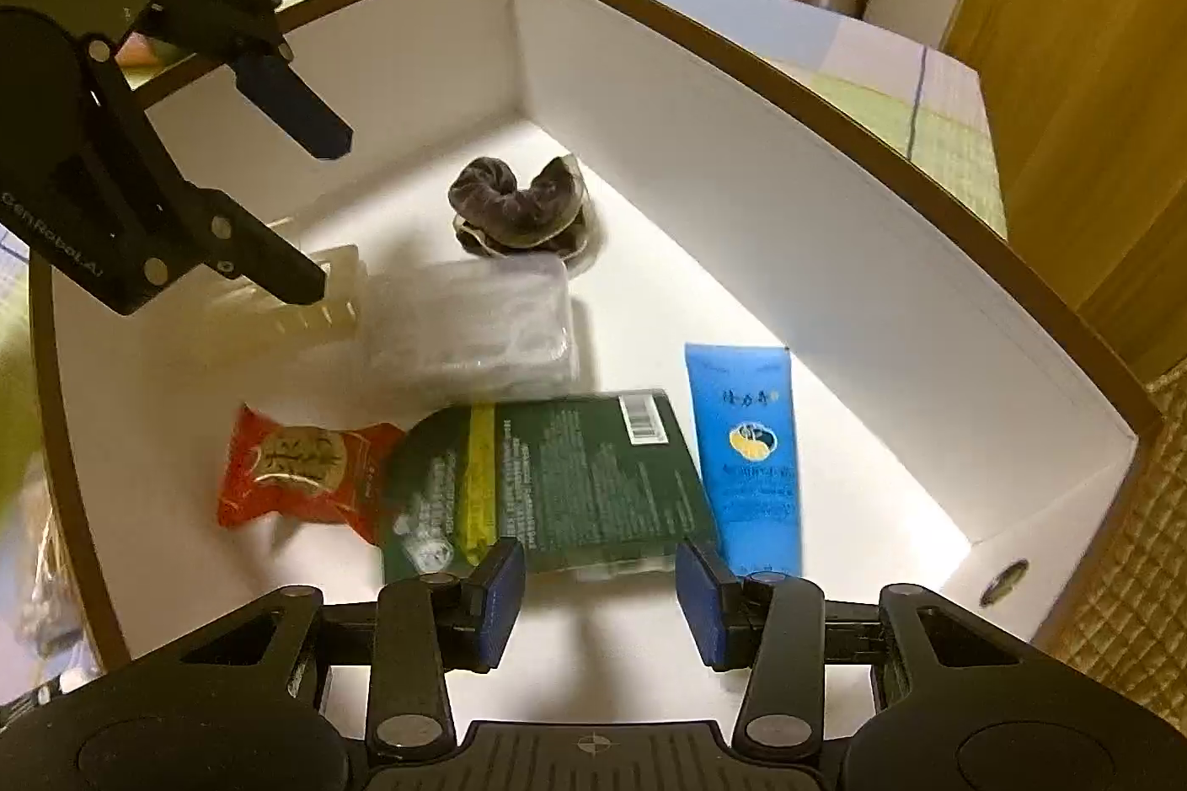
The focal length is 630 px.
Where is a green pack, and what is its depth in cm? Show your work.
Position in the image: (592, 478)
Edges: (381, 500), (697, 474)
Apparent size = √((697 − 381)² + (500 − 474)²) = 317 px
True size ≈ 11.2 cm
Distance from the camera = focal length × true size ÷ apparent size = 630 × 11.2 ÷ 317 = 22.3 cm
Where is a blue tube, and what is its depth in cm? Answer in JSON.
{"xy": [742, 387], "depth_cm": 24.9}
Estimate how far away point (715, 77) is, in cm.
20.4
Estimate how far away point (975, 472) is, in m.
0.20
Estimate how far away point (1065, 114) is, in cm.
42.1
